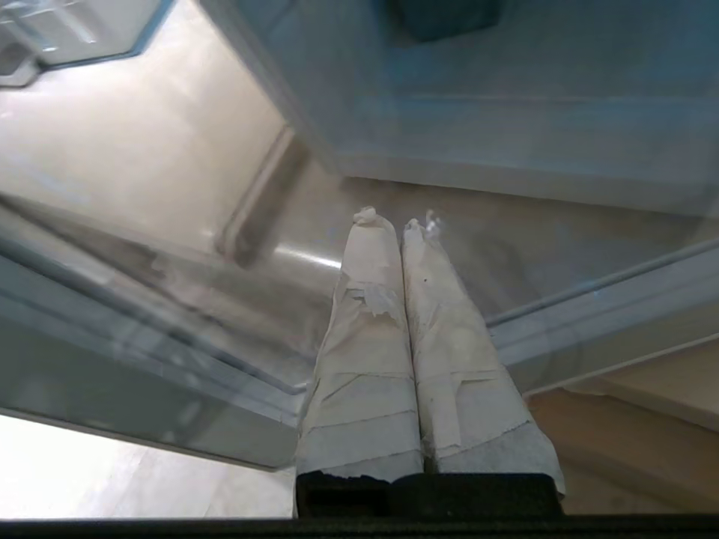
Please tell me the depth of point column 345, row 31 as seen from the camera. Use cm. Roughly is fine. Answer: 44 centimetres
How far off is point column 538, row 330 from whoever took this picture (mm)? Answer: 354 millimetres
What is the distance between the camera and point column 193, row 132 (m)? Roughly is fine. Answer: 0.69 metres
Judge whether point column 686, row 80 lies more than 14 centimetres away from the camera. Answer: Yes
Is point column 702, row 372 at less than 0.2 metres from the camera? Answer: No
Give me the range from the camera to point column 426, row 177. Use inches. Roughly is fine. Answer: 17 inches
